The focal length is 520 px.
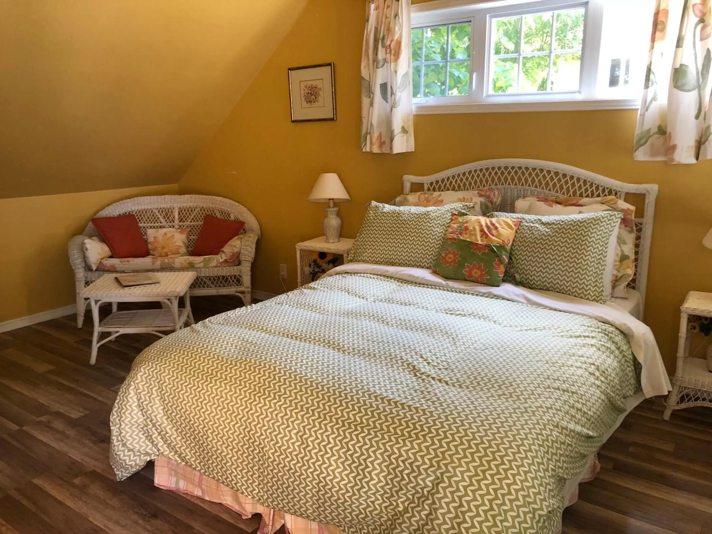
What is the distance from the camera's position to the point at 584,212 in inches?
100

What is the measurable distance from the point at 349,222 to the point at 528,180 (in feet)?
4.36

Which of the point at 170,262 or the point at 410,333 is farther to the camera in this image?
the point at 170,262

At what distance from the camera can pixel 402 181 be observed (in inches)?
133

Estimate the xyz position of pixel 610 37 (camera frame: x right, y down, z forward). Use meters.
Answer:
(1.34, -1.21, 2.72)

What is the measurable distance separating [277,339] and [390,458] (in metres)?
0.73

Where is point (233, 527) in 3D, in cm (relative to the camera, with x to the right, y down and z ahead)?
(-43, 92, 183)

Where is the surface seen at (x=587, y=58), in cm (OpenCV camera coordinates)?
(124, -111, 276)

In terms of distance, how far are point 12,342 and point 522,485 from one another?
3584 mm

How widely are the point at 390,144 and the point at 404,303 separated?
4.34ft

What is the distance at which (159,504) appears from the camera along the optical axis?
6.40 ft

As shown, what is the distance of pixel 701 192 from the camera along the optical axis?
253 cm

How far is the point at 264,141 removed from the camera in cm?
404

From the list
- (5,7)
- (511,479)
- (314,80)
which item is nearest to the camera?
(511,479)

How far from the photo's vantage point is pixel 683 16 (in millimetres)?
2318

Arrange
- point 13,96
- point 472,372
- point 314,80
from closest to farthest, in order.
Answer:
point 472,372 < point 13,96 < point 314,80

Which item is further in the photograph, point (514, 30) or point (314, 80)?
point (314, 80)

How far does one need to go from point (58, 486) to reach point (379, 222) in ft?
6.33

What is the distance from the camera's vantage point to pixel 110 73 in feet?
10.1

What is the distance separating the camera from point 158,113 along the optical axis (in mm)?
3670

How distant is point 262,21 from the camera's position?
11.3 ft

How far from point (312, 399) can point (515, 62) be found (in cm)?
240

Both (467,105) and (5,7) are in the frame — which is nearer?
(5,7)
